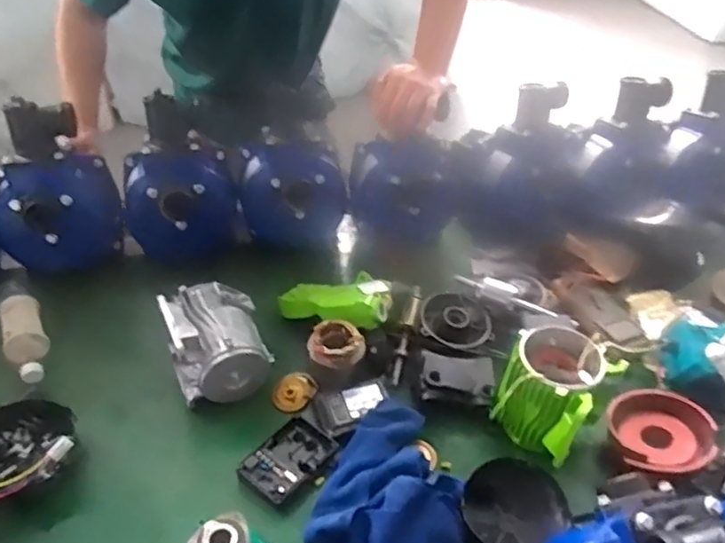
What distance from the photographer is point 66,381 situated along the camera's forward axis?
100.3cm

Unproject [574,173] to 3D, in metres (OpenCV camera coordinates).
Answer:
(0.418, -0.192, 1.238)

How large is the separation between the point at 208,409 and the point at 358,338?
0.271 meters

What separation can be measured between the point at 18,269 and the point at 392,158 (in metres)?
0.756

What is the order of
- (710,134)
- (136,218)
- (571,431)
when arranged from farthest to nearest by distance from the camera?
(710,134), (136,218), (571,431)

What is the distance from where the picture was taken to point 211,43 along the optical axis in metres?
1.279

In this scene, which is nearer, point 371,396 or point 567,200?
point 371,396

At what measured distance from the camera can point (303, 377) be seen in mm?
1037

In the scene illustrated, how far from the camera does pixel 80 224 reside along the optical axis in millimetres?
1102

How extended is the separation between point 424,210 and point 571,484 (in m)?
0.537

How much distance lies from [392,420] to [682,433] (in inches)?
17.34

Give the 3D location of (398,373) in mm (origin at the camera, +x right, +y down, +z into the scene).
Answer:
(60, 169, 1017)

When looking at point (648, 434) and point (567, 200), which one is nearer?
point (648, 434)

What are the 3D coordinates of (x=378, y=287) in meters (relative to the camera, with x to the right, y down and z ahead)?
(0.027, 0.027, 1.064)

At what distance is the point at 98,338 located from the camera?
108.3cm

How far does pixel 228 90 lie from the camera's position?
1.320 metres

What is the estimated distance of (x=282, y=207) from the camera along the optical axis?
1.165 meters

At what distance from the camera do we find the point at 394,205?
1165 mm

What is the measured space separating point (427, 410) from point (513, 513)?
19.9 centimetres

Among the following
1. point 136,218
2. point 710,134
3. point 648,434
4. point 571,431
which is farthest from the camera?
point 710,134

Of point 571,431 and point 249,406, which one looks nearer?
point 571,431

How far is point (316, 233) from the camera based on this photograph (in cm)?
121.5

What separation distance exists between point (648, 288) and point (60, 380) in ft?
3.459
